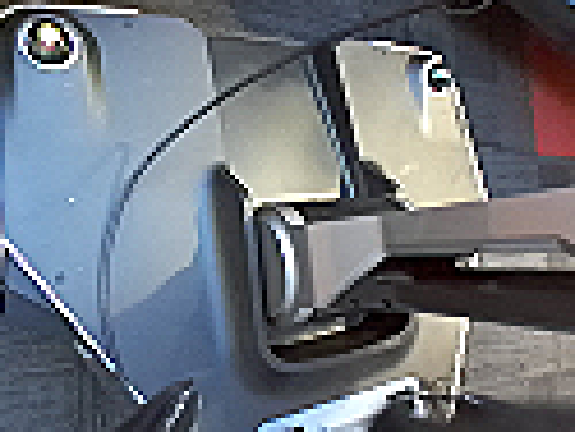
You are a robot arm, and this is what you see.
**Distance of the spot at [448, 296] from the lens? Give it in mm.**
Close to 306mm.

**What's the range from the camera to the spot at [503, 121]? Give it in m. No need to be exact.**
Roughly 1.25m from the viewpoint.

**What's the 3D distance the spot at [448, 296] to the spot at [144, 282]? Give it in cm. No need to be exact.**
They're about 27cm apart.

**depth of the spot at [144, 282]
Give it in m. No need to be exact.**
Around 0.39m.

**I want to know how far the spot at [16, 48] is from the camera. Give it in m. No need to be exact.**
Approximately 0.38m.

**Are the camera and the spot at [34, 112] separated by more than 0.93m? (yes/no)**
No.

